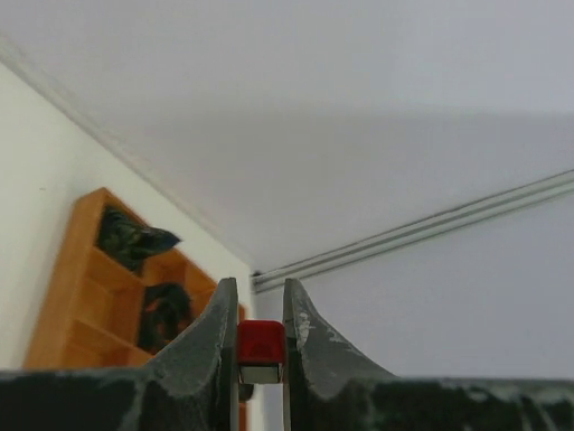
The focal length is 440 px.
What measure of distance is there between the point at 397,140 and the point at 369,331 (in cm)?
37.1

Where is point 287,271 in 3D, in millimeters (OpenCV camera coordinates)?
(-1, 124, 965)

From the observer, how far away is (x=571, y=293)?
2.398ft

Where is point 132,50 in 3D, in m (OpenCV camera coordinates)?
(-0.183, -0.195, 0.515)

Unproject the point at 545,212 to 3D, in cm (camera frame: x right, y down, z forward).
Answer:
(47.3, -0.6, 81.4)

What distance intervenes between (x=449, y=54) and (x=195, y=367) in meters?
0.60

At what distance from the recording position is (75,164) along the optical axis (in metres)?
0.55

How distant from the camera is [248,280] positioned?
3.065ft

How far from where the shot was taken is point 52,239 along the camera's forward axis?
470mm

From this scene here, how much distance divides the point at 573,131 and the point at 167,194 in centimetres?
67.4

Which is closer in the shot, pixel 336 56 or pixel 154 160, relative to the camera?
pixel 336 56

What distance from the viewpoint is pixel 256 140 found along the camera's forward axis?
658 mm

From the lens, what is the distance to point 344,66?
0.57 meters

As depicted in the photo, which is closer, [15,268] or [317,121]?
[15,268]

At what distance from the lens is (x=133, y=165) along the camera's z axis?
0.66 meters

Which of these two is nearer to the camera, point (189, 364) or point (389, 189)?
point (189, 364)

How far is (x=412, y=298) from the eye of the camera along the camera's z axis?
2.746 feet

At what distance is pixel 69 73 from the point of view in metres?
0.53

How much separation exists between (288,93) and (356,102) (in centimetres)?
10.0

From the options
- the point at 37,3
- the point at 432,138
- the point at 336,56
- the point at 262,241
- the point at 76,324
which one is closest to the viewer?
the point at 76,324

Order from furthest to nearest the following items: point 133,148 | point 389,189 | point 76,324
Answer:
point 389,189
point 133,148
point 76,324

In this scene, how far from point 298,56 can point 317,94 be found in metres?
0.07

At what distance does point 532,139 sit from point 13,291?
2.520 feet
